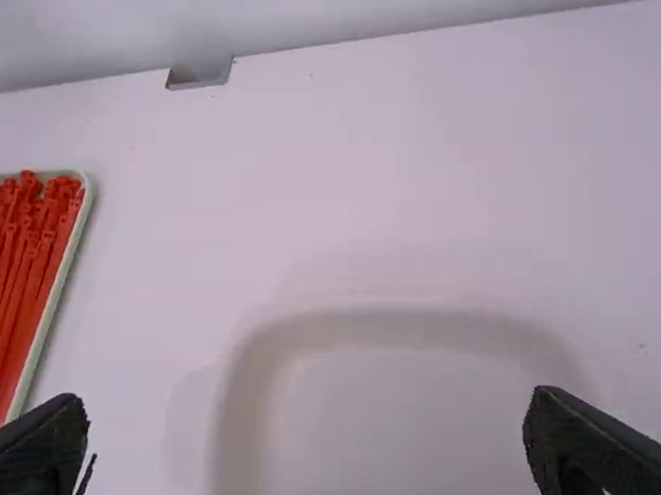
Question: find the forward offset of the dish at <11, 299> from the fingertips along the approach axis
A rough figure will do.
Answer: 23 centimeters

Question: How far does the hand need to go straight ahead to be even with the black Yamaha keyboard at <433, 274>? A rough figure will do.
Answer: not found

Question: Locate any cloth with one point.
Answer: no cloth in this image

